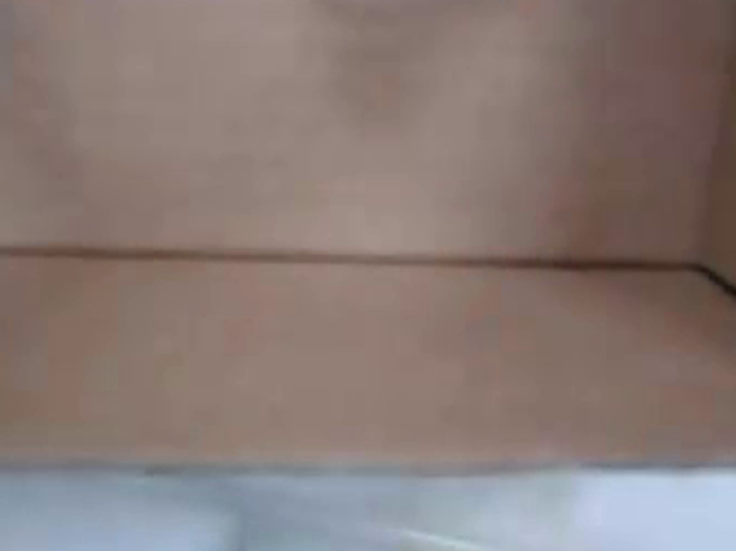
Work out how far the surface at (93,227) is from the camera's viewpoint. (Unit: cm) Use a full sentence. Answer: Along the camera's viewing axis, the surface at (93,227) is 11.8 centimetres out.
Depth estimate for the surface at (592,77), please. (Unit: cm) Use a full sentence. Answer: The depth at the surface at (592,77) is 11.4 centimetres.
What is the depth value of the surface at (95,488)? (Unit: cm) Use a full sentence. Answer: The distance between the lens and the surface at (95,488) is 12.2 centimetres.
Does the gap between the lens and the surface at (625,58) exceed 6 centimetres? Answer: Yes
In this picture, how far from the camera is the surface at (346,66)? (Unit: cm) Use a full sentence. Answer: Looking through the camera, the surface at (346,66) is about 11.4 centimetres away.
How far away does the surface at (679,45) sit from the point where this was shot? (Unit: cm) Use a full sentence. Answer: Relative to the camera, the surface at (679,45) sits at a depth of 11.3 centimetres.
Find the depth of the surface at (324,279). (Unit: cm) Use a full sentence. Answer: The surface at (324,279) sits 11.6 centimetres from the camera.
